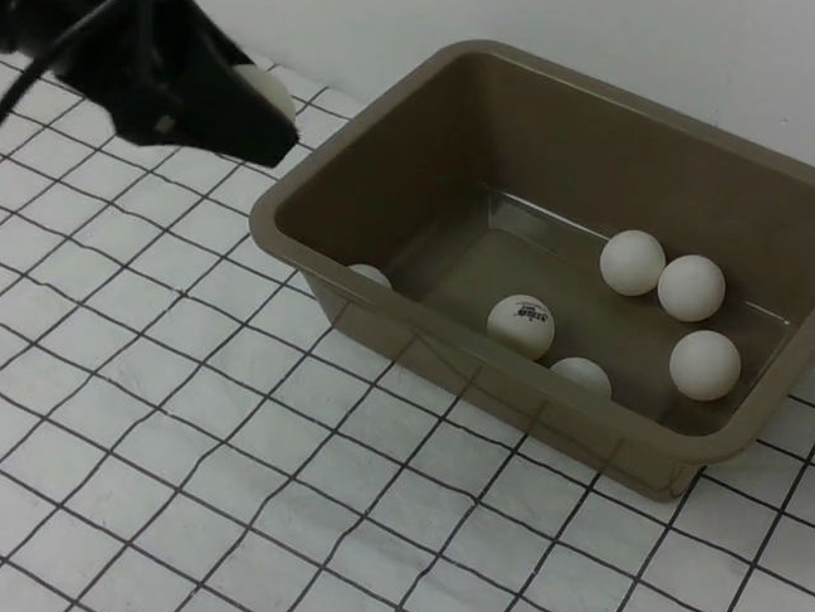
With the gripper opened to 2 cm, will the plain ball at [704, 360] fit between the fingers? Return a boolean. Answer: False
